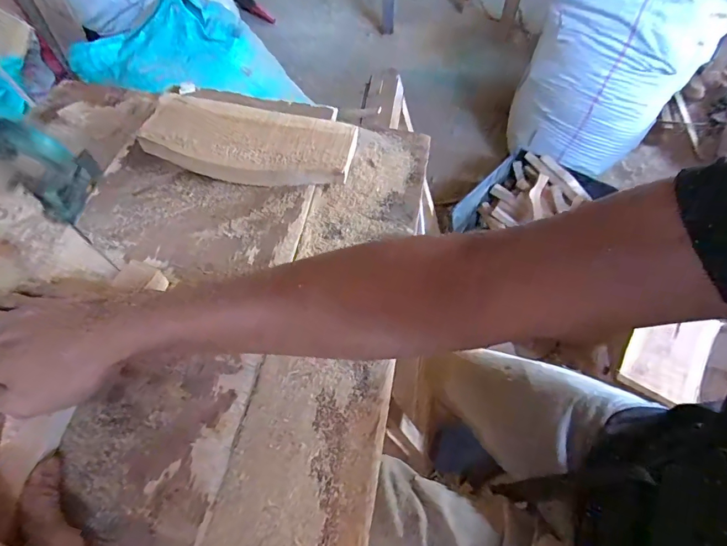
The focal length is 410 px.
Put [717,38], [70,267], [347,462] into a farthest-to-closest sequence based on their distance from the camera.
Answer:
[717,38] → [70,267] → [347,462]

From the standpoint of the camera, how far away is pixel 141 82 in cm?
112.3

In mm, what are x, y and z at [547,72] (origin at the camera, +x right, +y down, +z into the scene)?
(555, -605, 1246)

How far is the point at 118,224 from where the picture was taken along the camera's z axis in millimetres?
435

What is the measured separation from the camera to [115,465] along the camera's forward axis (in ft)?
1.03

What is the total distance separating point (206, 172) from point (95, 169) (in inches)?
5.66

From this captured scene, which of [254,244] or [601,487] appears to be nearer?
[254,244]

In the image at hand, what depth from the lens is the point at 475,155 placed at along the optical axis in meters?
1.68

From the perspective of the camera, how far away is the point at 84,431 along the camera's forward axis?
12.78 inches

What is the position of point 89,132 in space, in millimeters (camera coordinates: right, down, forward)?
(-347, -178, 522)

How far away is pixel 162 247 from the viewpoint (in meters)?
0.42

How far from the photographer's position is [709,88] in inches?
61.92

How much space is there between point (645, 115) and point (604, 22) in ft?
1.03

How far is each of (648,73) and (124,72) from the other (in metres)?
1.44

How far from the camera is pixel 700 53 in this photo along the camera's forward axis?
1.10 meters

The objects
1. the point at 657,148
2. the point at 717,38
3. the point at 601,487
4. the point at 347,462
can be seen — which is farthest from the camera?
the point at 657,148

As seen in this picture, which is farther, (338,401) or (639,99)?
(639,99)

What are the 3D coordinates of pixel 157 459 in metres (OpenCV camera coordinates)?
(-0.158, 0.143, 0.315)

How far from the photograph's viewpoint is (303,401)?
0.35m

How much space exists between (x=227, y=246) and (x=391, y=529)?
1.265 ft

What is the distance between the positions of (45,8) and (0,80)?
258 millimetres

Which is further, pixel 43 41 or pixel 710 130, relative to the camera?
pixel 710 130

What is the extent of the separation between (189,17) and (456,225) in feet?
3.15
